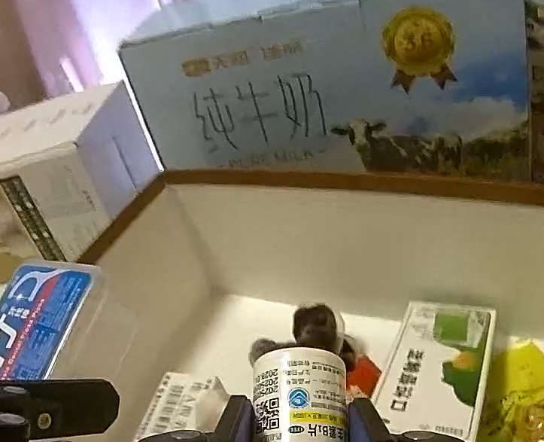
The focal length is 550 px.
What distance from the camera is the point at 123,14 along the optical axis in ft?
4.662

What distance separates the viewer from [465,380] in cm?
26.8

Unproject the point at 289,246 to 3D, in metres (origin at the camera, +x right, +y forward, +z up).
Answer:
(0.011, 0.374, -0.017)

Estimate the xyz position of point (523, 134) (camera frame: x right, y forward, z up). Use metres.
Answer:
(0.174, 0.364, 0.064)

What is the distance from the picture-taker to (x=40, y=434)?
5.64 inches

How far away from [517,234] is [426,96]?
121 millimetres

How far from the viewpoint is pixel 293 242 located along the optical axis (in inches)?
14.53

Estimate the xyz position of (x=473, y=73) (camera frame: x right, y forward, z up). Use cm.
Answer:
(13.1, 34.5, 9.9)

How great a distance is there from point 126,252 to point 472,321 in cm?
22.0

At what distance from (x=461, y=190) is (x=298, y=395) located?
0.636 ft

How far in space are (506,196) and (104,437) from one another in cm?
28.5

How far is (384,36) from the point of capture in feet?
1.119

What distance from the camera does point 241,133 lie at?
0.401 meters

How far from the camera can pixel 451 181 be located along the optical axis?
0.947ft

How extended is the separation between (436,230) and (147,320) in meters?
0.202

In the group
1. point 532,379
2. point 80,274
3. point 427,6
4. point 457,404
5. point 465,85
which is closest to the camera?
point 80,274

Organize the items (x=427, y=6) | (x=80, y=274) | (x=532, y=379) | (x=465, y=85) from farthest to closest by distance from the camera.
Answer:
(x=465, y=85) > (x=427, y=6) > (x=532, y=379) > (x=80, y=274)

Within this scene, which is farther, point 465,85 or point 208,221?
point 208,221

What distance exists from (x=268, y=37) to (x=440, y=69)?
11.3 centimetres

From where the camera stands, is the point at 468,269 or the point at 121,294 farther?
the point at 121,294

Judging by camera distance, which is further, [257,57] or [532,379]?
[257,57]

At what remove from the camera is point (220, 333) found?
410mm

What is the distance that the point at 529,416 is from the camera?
264mm
